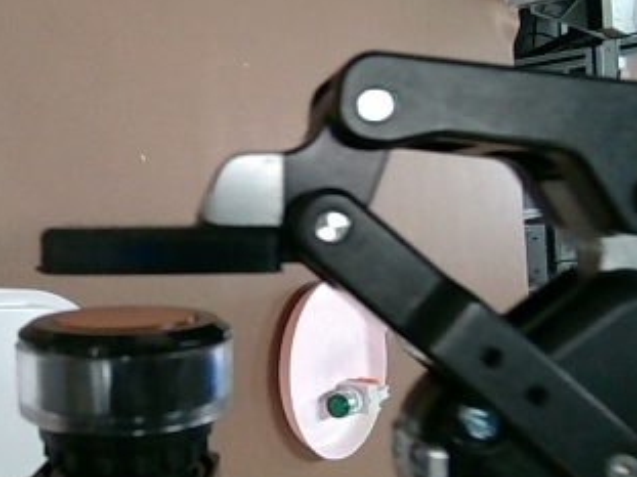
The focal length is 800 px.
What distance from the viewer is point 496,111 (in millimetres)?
148

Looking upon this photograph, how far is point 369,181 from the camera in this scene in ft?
0.485

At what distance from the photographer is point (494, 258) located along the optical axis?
117.6cm

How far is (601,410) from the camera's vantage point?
0.136 meters

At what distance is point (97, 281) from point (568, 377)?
18.07 inches

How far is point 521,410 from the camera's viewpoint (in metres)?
0.135

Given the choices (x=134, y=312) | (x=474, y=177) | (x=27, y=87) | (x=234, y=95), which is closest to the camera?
(x=134, y=312)

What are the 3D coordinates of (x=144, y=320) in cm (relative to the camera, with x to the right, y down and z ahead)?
(-2.9, 1.4, 13.0)

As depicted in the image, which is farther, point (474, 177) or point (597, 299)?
point (474, 177)

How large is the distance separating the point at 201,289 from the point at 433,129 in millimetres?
536

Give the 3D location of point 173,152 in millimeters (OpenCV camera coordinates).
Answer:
(-119, -70, 639)

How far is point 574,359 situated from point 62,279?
44.4cm

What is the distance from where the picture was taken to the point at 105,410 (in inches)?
4.51

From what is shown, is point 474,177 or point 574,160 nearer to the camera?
point 574,160

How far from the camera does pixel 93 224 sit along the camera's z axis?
22.22 inches

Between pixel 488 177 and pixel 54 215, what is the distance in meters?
0.769

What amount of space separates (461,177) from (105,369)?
1.011 meters

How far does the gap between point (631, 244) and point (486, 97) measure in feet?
0.122

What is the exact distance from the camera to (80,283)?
0.541 meters

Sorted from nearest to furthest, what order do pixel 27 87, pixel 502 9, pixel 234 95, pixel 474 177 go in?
pixel 27 87
pixel 234 95
pixel 474 177
pixel 502 9

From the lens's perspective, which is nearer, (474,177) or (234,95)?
(234,95)

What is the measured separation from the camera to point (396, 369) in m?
0.945

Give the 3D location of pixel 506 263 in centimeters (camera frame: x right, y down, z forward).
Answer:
(27.0, 3.7, 121.9)
